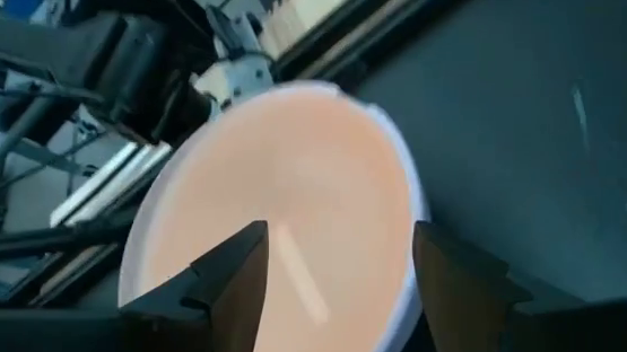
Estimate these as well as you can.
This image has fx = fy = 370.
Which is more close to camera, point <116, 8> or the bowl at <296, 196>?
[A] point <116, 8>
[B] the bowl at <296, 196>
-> B
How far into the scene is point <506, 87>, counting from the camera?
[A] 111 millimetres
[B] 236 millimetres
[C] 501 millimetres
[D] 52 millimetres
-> B
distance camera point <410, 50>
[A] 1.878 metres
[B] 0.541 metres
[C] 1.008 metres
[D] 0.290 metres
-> D
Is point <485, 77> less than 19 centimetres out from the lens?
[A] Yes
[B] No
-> B
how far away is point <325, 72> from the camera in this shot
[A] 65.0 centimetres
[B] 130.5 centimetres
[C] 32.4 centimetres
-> C
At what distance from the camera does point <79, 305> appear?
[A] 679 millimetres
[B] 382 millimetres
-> B
